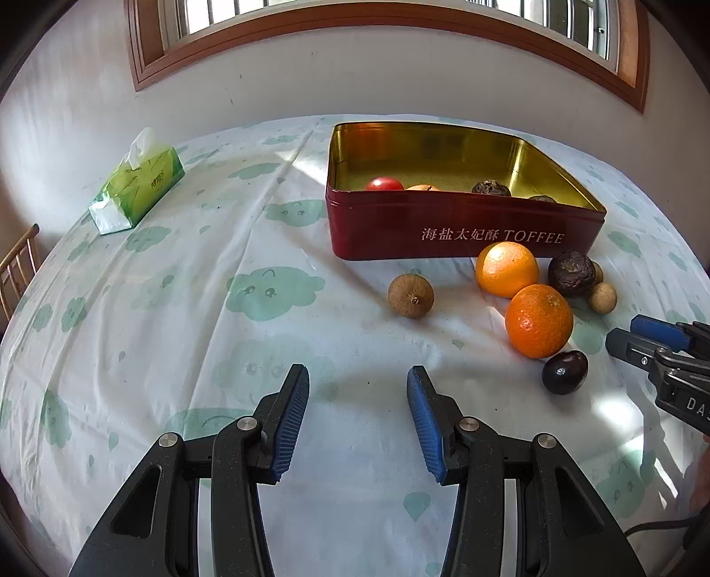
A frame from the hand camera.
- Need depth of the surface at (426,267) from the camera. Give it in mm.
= 180
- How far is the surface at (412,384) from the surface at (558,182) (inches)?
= 10.7
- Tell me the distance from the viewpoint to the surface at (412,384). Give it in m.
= 0.104
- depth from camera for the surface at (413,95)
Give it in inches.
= 19.9
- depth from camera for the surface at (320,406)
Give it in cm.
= 12.3
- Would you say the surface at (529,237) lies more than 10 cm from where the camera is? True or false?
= True.
